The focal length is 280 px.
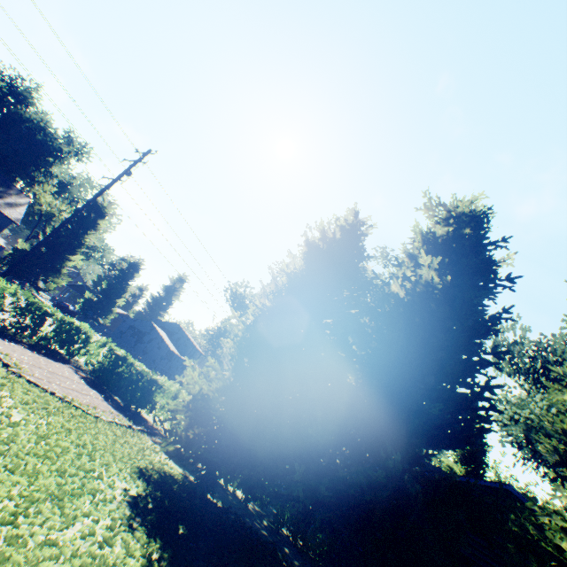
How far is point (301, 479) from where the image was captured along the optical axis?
20.7ft

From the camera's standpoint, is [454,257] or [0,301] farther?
[0,301]

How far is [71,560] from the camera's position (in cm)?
368

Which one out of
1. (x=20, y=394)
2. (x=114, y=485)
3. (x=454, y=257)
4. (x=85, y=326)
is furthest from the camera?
(x=85, y=326)

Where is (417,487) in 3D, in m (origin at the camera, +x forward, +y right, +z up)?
(5.37, 2.54, -3.87)

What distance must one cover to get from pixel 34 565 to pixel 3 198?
5251 cm

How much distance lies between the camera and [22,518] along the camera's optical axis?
12.6 feet

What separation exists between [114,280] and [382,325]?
56.6m

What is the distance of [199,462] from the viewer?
27.3 ft

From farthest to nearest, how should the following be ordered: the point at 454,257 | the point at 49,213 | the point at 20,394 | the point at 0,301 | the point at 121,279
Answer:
1. the point at 121,279
2. the point at 49,213
3. the point at 0,301
4. the point at 454,257
5. the point at 20,394

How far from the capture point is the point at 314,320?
10.1 meters

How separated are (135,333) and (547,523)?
57250mm

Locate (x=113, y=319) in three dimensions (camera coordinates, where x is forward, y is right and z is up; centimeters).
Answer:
(7000, -4189, -886)

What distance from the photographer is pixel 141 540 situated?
481cm

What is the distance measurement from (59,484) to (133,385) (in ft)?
30.7

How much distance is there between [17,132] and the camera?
47312 millimetres

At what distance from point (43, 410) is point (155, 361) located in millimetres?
47827

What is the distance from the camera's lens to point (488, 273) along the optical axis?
934 centimetres

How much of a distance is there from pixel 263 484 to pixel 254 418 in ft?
5.87

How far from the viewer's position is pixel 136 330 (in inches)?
2093

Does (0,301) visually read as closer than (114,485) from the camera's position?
No

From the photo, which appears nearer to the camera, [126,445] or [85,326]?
[126,445]

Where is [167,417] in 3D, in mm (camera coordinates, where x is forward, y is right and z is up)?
(13156, -5365, -6229)
